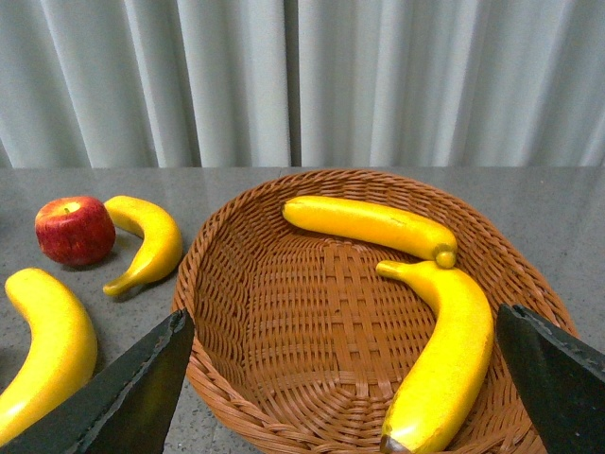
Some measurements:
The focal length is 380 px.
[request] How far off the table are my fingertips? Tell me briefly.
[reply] I'd estimate 6.2 inches.
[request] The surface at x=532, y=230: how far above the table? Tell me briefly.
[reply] It's 0.0 inches up.
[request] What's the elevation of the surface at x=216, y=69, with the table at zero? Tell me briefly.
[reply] It's 6.0 inches up.
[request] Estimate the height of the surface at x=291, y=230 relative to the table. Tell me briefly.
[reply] Its height is 0.7 inches.
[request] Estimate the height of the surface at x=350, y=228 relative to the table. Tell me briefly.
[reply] It's 1.4 inches up.
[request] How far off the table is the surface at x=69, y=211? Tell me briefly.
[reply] Its height is 2.5 inches.
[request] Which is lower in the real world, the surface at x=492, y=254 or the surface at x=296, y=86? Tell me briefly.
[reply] It's the surface at x=492, y=254.
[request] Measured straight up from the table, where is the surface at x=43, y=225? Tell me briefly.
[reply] It's 2.2 inches up.
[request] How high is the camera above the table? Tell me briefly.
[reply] The camera is at 8.9 inches.
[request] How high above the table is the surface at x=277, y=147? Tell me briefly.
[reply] Its height is 1.2 inches.
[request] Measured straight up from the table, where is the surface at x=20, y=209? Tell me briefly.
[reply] It's 0.0 inches up.
